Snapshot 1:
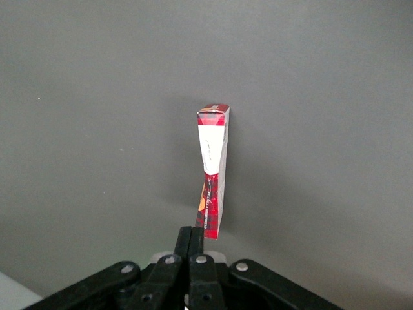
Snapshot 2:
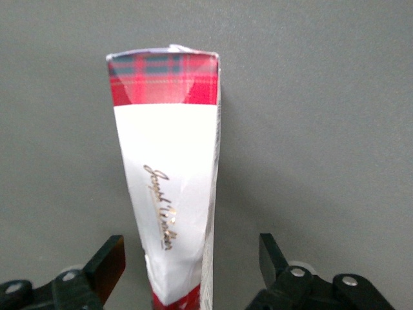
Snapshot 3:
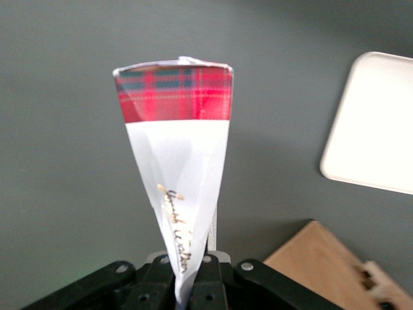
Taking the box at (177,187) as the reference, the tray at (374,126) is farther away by 41 cm.
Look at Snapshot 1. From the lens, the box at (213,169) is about 38 cm away.
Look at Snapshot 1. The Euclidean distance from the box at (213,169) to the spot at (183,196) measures 17 cm.
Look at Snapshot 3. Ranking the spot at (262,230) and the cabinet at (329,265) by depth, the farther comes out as the spot at (262,230).
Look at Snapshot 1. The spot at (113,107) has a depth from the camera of 50 cm.
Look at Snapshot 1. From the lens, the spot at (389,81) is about 40 cm away.
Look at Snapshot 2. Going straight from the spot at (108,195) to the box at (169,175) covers 15 cm.
